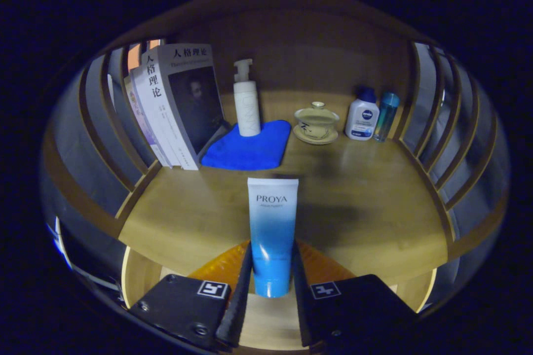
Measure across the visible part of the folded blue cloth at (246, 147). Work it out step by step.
Real size ≈ 13.6 cm
Opposite edges: (207, 151), (286, 143)
Apparent size = √((286 − 207)² + (151 − 143)²) = 79 px
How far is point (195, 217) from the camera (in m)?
0.18
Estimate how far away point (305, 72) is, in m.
0.23
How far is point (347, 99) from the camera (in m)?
0.27
